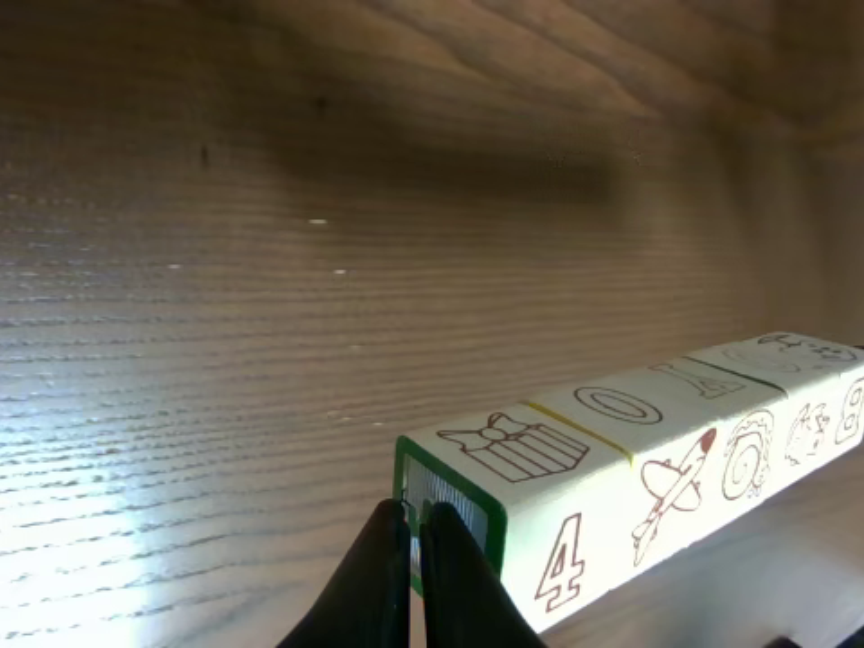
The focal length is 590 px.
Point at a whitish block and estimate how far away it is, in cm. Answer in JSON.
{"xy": [591, 476], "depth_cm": 9.9}
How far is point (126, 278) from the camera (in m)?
0.155
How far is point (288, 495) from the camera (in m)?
0.198
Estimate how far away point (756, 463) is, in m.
0.137
